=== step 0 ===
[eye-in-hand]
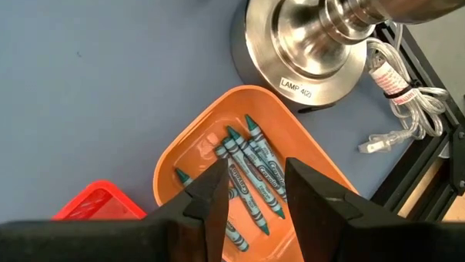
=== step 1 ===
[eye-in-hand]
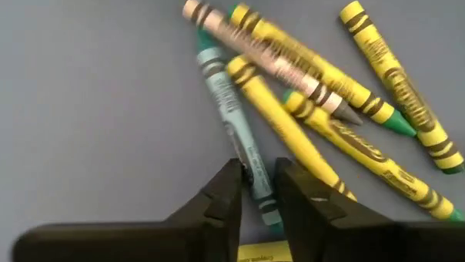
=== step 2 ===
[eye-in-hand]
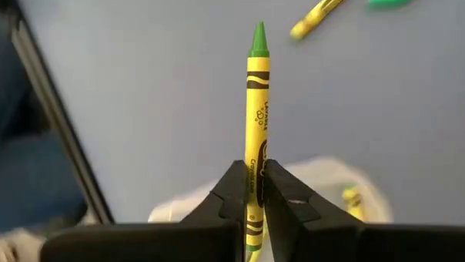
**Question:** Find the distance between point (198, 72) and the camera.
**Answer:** The camera is separated from point (198, 72) by 188 millimeters.

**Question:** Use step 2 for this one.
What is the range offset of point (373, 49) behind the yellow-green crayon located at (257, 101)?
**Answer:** Compared with the yellow-green crayon located at (257, 101), point (373, 49) is farther from the lens by 54 millimeters.

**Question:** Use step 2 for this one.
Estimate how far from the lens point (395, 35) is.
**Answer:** The distance from the camera to point (395, 35) is 140 millimeters.

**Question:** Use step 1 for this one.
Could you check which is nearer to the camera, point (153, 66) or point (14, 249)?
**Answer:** Of point (153, 66) and point (14, 249), nearest the camera position is point (14, 249).

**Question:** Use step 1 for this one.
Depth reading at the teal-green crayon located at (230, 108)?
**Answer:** The camera's distance to the teal-green crayon located at (230, 108) comes out to 96 millimeters.

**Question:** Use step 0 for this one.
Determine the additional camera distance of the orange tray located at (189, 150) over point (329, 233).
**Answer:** Along the optical axis, the orange tray located at (189, 150) is offset behind point (329, 233) by 140 millimeters.

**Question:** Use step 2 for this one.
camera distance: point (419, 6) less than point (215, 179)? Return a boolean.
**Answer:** True

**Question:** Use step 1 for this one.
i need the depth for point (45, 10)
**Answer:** The distance from the camera to point (45, 10) is 108 millimeters.

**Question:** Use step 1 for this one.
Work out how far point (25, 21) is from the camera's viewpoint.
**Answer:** Point (25, 21) sits 109 millimeters from the camera.

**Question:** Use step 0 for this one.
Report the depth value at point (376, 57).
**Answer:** Measured from the camera, point (376, 57) is 241 millimeters away.

